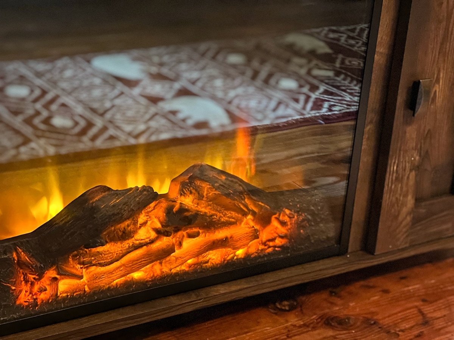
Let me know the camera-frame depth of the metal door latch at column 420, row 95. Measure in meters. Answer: 1.072 m
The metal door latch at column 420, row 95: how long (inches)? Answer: 2.1 in
